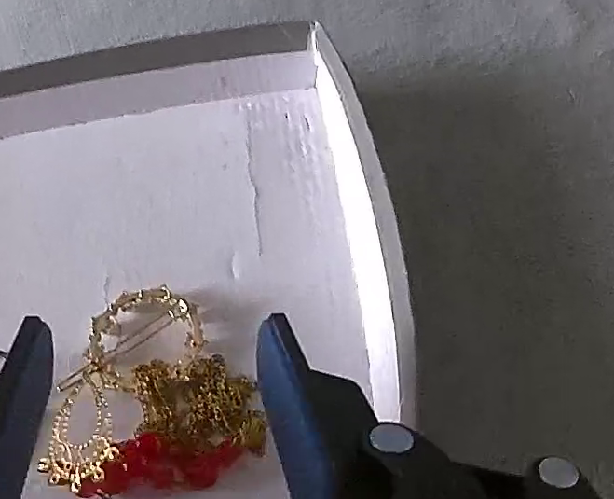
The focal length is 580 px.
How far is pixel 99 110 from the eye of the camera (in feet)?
0.809

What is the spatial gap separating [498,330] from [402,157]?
8.4 centimetres

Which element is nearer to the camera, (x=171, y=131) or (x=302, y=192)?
(x=302, y=192)

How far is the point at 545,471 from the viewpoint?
8.0cm

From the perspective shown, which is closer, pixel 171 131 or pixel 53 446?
pixel 53 446

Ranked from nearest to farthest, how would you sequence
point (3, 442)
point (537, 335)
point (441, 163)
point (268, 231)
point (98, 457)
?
point (3, 442) → point (98, 457) → point (537, 335) → point (268, 231) → point (441, 163)

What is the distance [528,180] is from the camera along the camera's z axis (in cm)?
22.1

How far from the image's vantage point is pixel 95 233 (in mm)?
211

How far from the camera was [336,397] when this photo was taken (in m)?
0.096

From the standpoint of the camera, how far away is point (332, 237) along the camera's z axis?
206 millimetres

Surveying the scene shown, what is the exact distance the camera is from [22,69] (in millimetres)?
226

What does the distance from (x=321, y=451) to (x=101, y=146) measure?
197mm

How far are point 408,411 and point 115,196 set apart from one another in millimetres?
149

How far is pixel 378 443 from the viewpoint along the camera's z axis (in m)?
0.085

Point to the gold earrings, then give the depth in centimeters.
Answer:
(157, 394), 16.8 centimeters

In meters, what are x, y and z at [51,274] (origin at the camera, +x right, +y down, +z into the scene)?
(-0.095, 0.011, 0.201)

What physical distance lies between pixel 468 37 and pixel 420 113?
0.071 metres

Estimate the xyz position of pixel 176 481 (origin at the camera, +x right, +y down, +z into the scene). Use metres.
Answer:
(-0.033, 0.066, 0.151)
